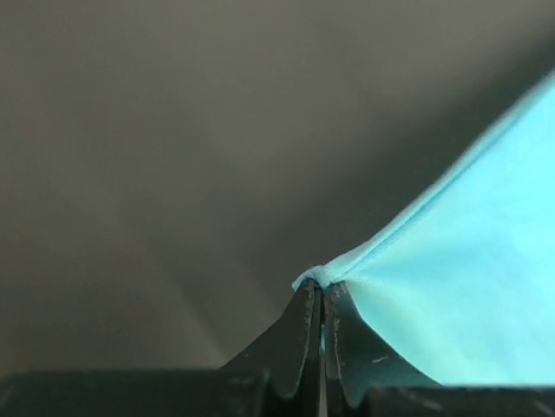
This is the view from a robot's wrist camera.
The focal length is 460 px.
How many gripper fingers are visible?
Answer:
There are two gripper fingers visible.
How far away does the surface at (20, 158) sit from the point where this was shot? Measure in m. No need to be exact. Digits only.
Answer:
0.23
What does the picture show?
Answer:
A dark two-fingered gripper pinches the edge of a light turquoise cloth in front of a blurry grey-brown background.
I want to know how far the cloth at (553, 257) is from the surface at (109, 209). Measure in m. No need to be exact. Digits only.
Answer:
0.23
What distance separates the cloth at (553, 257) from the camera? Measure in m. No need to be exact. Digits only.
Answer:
0.24
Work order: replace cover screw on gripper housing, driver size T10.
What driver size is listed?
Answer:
T10
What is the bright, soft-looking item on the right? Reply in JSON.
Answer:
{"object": "cloth"}
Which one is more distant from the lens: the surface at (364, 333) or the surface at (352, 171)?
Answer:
surface at (352, 171)
